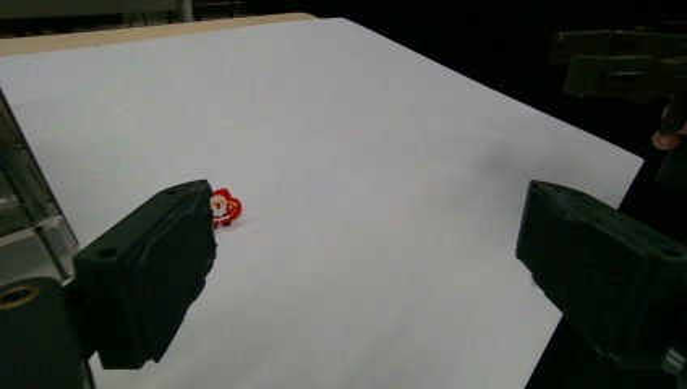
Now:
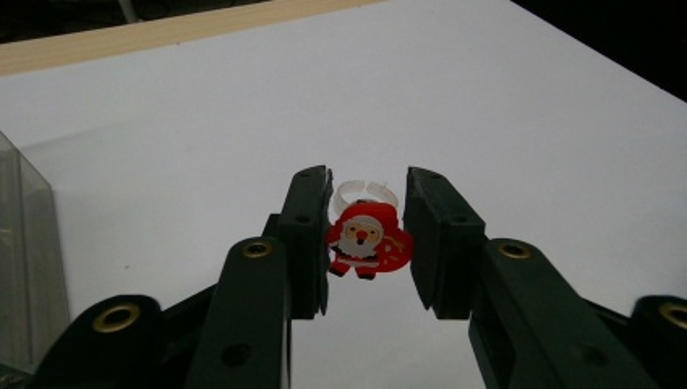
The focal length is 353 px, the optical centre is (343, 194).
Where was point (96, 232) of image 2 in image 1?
[61, 163]
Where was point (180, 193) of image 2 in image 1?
[130, 137]
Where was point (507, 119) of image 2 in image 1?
[368, 91]
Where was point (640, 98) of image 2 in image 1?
[450, 80]
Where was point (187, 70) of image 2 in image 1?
[111, 63]
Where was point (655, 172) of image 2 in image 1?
[460, 115]
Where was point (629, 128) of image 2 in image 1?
[444, 95]
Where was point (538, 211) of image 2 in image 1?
[393, 136]
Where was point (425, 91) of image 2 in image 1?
[309, 76]
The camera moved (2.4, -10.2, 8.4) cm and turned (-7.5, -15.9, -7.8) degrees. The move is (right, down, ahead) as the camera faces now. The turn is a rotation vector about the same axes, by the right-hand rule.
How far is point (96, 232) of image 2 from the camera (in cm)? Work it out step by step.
Same point in image 1: (61, 163)
Lens distortion: small
With the camera's turn undone = (61, 163) rotated by (7.5, 15.9, 7.8) degrees = (199, 97)
Disparity in y = 97 − 232 = -135 px
Pixels from centre = 97 − 194 = -97 px
Depth = (focal length × move down − pixels from centre × move ahead) / disparity = (353 × (-10.2) − (-97) × 8.4) / (-135) = (-3600.6 − (-814.8)) / (-135) = -2785.8 / (-135) = 20.6 cm
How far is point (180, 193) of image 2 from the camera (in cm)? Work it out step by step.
Same point in image 1: (130, 137)
Lens distortion: small
With the camera's turn undone = (130, 137) rotated by (7.5, 15.9, 7.8) degrees = (254, 77)
Disparity in y = 77 − 193 = -116 px
Pixels from centre = 77 − 194 = -117 px
Depth = (focal length × move down − pixels from centre × move ahead) / disparity = (353 × (-10.2) − (-117) × 8.4) / (-116) = (-3600.6 − (-982.8)) / (-116) = -2617.8 / (-116) = 22.6 cm
